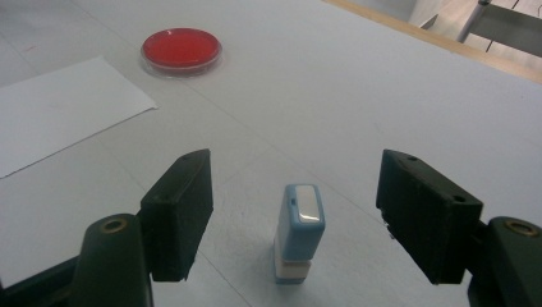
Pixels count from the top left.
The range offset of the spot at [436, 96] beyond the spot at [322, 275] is 12.9 cm.
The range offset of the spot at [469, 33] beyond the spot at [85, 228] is 115.8 cm.
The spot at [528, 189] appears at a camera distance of 21.2 cm.
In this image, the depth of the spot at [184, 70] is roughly 26.6 cm.
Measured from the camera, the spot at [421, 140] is 23.8 cm away.
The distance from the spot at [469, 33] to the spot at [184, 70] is 156.1 cm.
